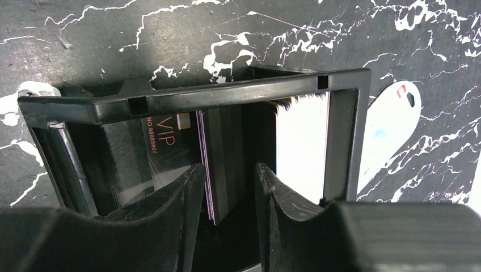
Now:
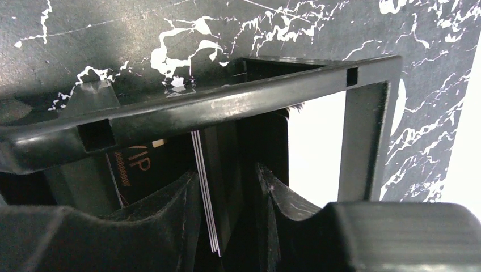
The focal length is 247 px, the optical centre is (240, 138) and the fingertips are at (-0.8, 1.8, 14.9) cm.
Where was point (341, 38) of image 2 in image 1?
[357, 50]
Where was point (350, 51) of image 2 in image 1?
[366, 62]
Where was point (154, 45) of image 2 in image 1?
[207, 52]
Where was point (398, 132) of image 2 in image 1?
[414, 138]
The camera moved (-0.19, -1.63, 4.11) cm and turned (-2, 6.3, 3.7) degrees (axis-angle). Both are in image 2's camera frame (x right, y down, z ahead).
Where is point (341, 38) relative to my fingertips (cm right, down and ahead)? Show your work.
In image 1: (357, 50)
Lens distortion: small
Corrected for the turn = (357, 50) rotated by (2, -6.3, -3.7) degrees = (321, 38)
Shift in x = 321 - 341 = -20 px
Pixels from centre = 321 - 240 = 81 px
Depth = (focal length * move right - pixels from centre * move ahead) / shift = (247 * (-0.19) - 81 * 4.11) / (-20) = (-46.93 - 332.91) / (-20) = -379.84 / (-20) = 19.0 cm
Right of the camera = (x - centre x) * depth / focal length = (341 - 240) * 19.0 / 247 = 7.8 cm
Down from the camera = (y - centre y) * depth / focal length = (38 - 138) * 19.0 / 247 = -7.7 cm
From the fingertips = (right, down, depth) - fingertips = (7.8, -7.7, 19.0) - (-0.8, 1.8, 14.9) = (8.6, -9.5, 4.1) cm
Would closing now pinch that exact spot? no
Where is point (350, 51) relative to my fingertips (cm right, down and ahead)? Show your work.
In image 1: (366, 62)
Lens distortion: small
Corrected for the turn = (366, 62) rotated by (2, -6.3, -3.7) degrees = (330, 49)
Shift in x = 330 - 350 = -20 px
Pixels from centre = 330 - 240 = 90 px
Depth = (focal length * move right - pixels from centre * move ahead) / shift = (247 * (-0.19) - 90 * 4.11) / (-20) = (-46.93 - 369.9) / (-20) = -416.83 / (-20) = 20.8 cm
Right of the camera = (x - centre x) * depth / focal length = (350 - 240) * 20.8 / 247 = 9.3 cm
Down from the camera = (y - centre y) * depth / focal length = (51 - 138) * 20.8 / 247 = -7.3 cm
From the fingertips = (right, down, depth) - fingertips = (9.3, -7.3, 20.8) - (-0.8, 1.8, 14.9) = (10.1, -9.1, 5.9) cm
Would closing now pinch that exact spot? no
